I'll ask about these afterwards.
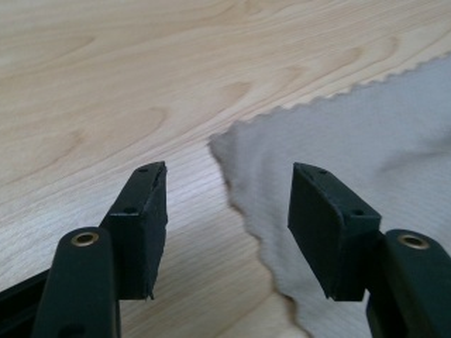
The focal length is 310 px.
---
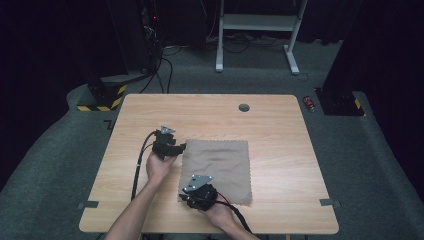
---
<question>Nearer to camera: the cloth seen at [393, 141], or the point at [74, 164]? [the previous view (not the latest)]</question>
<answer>the point at [74, 164]</answer>
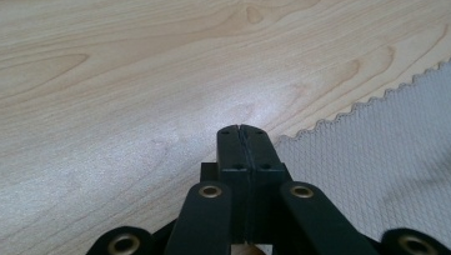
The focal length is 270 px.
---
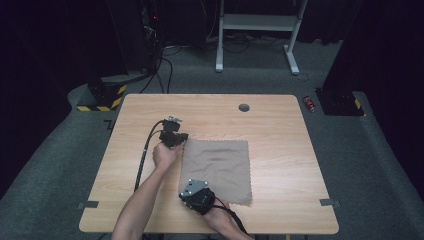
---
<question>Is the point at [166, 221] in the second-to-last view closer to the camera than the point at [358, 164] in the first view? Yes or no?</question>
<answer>yes</answer>
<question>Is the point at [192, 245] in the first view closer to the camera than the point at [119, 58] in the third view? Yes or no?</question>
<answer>yes</answer>
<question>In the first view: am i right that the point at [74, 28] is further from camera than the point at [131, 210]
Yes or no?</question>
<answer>yes</answer>
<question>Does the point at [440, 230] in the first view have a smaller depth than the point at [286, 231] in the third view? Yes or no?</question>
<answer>no</answer>
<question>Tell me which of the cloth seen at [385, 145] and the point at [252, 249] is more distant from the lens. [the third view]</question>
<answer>the cloth seen at [385, 145]</answer>
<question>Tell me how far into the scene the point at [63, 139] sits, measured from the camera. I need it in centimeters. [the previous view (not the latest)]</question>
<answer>approximately 12 centimeters</answer>
